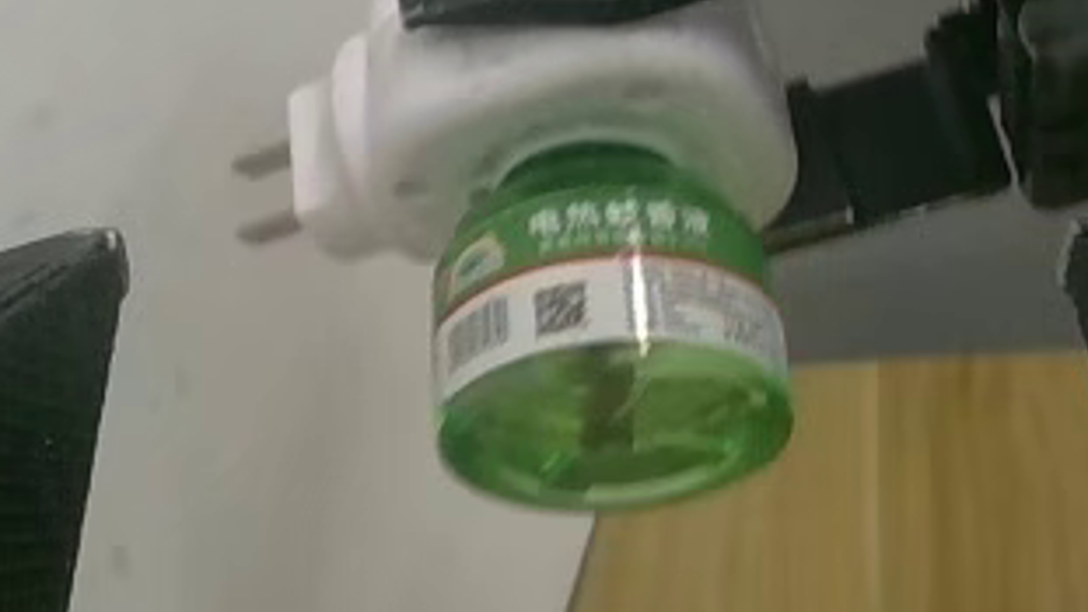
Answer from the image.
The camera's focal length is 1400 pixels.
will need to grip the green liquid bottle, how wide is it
3.3 cm

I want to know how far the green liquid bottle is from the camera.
12.8 cm

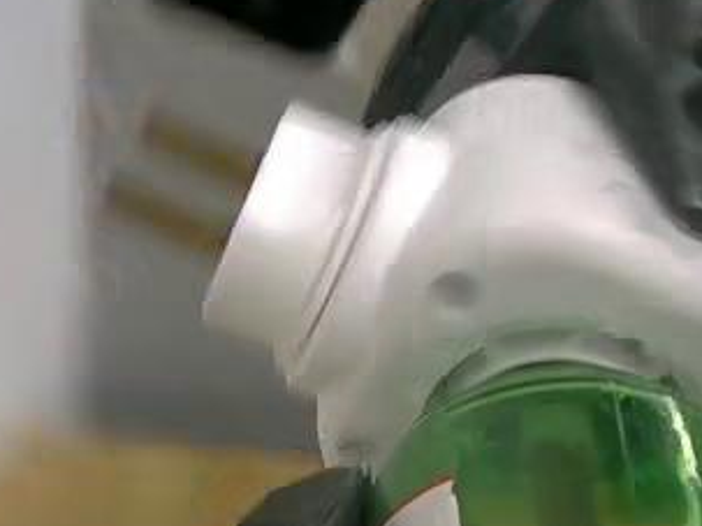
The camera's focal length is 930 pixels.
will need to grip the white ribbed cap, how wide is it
1.1 cm

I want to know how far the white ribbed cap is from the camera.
9.8 cm

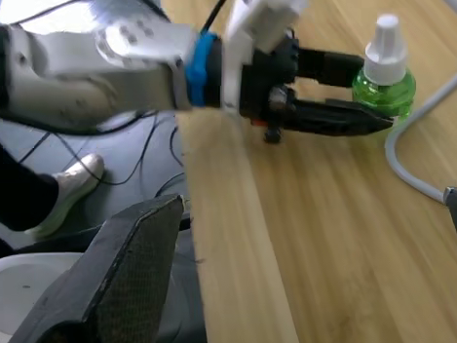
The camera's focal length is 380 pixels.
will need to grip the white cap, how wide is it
2.7 cm

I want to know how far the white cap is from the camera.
25.8 cm

